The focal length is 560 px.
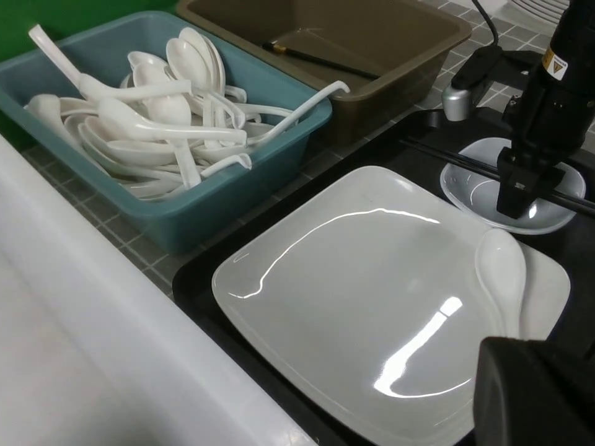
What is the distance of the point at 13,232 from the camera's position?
439 mm

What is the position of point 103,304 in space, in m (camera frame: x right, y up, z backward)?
(-0.118, -0.050, -0.344)

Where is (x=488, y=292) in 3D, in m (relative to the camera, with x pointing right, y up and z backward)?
(0.165, -0.060, -0.481)

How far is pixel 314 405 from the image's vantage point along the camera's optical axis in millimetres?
408

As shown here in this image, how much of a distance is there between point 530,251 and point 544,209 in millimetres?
61

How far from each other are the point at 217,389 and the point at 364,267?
0.248 meters

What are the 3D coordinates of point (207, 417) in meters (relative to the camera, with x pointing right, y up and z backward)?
(-0.047, -0.102, -0.293)

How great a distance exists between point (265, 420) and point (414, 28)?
590 mm

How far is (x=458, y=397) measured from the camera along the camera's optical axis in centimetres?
41.2

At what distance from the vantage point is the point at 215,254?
512mm

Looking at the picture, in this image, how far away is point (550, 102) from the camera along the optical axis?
1.450 ft

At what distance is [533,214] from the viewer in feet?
1.773

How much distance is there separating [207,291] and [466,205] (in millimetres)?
262

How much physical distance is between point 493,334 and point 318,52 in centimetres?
49.5

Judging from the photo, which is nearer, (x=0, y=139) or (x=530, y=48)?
(x=0, y=139)

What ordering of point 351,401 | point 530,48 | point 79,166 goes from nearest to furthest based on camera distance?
1. point 351,401
2. point 79,166
3. point 530,48

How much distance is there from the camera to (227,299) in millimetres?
468

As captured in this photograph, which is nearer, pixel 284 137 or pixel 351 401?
pixel 351 401

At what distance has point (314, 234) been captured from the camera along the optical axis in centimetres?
53.0

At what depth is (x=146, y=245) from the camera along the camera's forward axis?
530 mm

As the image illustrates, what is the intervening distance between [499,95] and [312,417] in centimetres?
51.7

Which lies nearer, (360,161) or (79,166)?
(79,166)

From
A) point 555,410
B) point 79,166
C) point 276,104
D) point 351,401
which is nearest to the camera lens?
point 555,410
